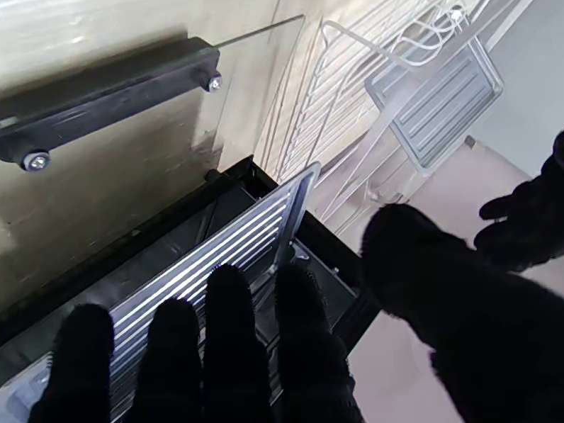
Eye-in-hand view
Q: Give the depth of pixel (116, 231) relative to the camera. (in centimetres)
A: That's 30.6 cm.
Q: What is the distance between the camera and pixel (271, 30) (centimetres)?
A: The camera is 27.7 cm from pixel (271, 30).
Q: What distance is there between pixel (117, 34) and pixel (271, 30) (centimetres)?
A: It comes to 12.9 cm.
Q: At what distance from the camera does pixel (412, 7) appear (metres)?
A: 0.442 m from the camera.
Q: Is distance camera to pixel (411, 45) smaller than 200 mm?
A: No.
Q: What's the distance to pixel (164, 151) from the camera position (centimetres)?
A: Looks like 28.0 cm.
